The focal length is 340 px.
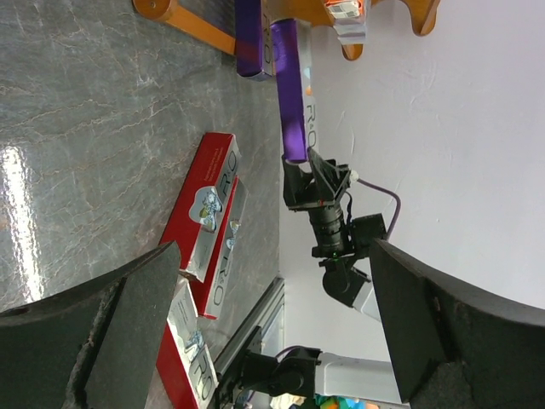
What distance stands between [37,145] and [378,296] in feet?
0.778

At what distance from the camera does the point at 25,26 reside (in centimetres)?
21.3

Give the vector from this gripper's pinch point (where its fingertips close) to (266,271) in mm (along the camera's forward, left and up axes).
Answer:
(598, 24, -128)

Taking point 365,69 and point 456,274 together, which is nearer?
point 365,69

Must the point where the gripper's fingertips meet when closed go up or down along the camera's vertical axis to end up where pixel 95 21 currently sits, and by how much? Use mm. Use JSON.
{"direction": "up", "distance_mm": 165}

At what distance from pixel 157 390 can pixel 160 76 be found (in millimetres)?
351

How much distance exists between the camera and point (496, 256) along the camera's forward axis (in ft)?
2.452

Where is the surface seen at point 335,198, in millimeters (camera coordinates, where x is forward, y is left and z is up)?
(521, -90, 12)

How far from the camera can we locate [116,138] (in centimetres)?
29.3

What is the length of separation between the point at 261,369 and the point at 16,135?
0.520 meters

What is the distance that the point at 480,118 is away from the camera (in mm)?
691

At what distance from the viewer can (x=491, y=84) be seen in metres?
0.671

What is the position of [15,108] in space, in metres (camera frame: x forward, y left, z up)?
(0.211, 0.167, 0.062)

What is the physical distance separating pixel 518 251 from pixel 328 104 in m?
0.535

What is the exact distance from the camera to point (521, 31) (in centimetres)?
63.6

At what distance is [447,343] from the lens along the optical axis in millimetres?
81

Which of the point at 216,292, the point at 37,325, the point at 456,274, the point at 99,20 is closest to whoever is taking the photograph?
the point at 37,325

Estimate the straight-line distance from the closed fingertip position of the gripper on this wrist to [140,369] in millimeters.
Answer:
69

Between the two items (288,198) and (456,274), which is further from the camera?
(456,274)

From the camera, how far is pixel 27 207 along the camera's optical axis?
222mm

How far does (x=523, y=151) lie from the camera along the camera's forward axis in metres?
0.684

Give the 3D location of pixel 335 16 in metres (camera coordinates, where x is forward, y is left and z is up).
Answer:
(0.362, -0.064, 0.207)

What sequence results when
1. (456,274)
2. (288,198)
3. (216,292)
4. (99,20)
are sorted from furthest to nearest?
(456,274) → (288,198) → (216,292) → (99,20)

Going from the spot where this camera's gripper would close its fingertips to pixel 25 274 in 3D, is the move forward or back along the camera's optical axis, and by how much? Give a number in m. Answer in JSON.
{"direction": "forward", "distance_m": 0.075}

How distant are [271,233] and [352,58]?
41.3 centimetres

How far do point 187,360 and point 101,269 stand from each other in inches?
5.82

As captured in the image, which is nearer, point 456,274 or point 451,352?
point 451,352
